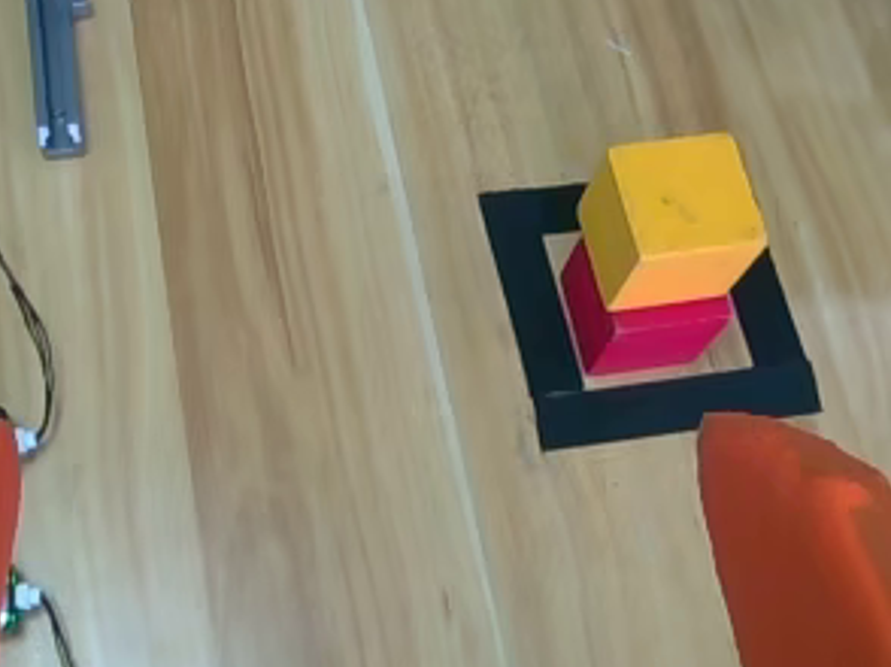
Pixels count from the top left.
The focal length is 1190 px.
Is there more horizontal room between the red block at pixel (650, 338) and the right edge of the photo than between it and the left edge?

No

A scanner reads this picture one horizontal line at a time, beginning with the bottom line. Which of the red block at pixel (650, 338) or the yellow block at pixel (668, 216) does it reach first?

The red block

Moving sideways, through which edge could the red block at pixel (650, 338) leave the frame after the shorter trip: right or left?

Right

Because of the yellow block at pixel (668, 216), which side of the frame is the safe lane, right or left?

Left

